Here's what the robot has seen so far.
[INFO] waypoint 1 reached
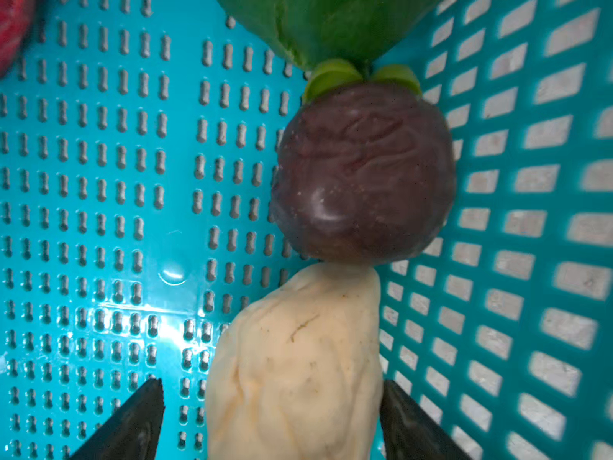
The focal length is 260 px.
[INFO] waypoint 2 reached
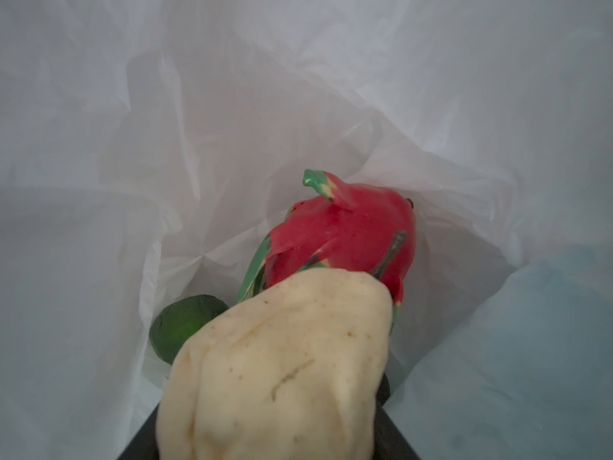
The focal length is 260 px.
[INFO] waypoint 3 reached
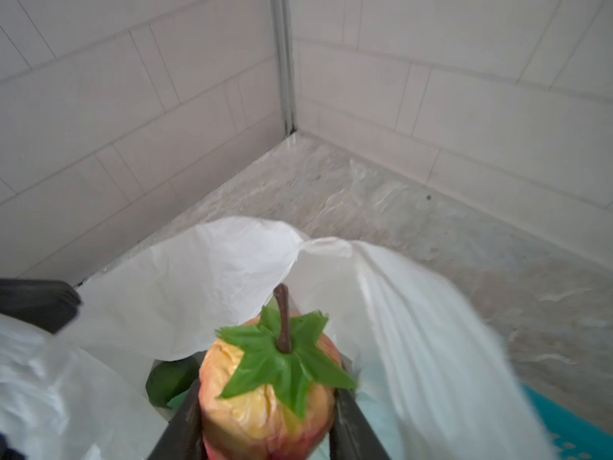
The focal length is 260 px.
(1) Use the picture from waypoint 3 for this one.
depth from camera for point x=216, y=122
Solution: Somewhere near 64 centimetres.
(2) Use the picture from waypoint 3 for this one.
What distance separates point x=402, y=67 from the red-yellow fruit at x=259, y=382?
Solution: Around 53 centimetres.
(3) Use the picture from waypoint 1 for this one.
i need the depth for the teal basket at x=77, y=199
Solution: About 11 centimetres from the camera.
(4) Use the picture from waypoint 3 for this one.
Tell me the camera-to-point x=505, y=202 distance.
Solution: Depth: 50 centimetres.
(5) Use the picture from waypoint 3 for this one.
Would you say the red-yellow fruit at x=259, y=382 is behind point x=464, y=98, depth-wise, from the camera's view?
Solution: Nope.
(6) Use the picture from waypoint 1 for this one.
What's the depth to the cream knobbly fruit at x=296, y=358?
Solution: Estimated at 8 centimetres.
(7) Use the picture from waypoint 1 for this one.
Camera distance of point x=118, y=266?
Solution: Roughly 12 centimetres.
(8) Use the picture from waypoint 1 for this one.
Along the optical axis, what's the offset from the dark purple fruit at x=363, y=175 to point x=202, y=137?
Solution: Around 4 centimetres deeper.
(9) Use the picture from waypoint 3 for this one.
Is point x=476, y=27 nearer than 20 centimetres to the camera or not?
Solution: Nope.
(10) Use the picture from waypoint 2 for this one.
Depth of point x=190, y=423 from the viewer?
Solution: It's about 6 centimetres away.
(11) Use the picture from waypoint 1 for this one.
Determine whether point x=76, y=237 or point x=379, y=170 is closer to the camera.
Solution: That's point x=379, y=170.
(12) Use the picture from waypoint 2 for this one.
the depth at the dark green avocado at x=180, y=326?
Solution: About 22 centimetres.
